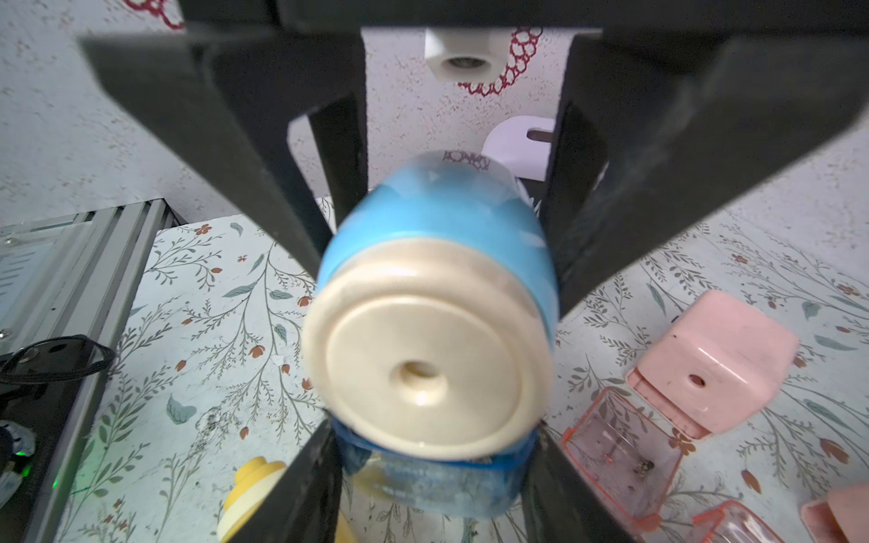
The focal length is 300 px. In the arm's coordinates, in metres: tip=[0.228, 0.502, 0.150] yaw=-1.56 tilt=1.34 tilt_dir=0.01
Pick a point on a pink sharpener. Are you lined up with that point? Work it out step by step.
Pink sharpener: at (710, 374)
Spot straight below the gripper: (432, 439)
Offset right in the picture: about 0.161 m
Offset up in the picture: about 0.057 m
Picture right, in the arm's axes = (cos(yaw), sin(yaw)) = (cos(-1.56), sin(-1.56)) = (0.011, -1.000)
Picture up, in the arm's axes = (-sin(yaw), cos(yaw)) = (1.000, 0.011)
Move = offset right * picture right + offset up * picture up = 0.161 * (0.011, -1.000) + 0.057 * (1.000, 0.011) = (0.059, -0.160) m
Goal = tip + move = (0.228, 0.502) + (0.059, -0.160) = (0.287, 0.342) m
Length of the move = sqrt(0.059^2 + (-0.160)^2) = 0.171 m
Lined up (within 0.02 m)? 0.171 >= 0.02, so no
